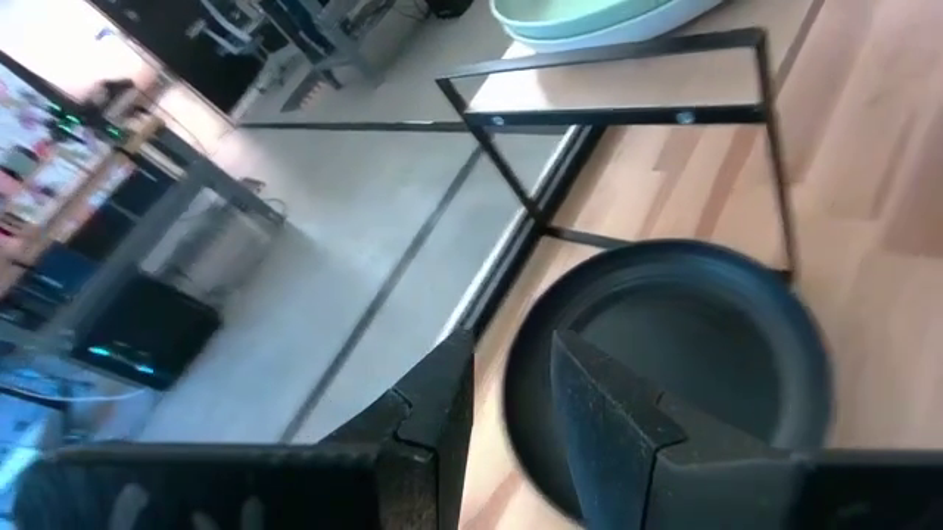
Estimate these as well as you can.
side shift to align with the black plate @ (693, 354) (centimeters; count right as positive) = 13
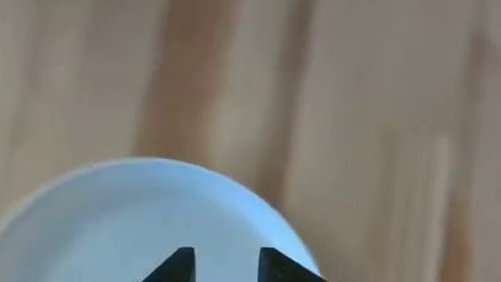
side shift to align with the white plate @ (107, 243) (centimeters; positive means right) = -6
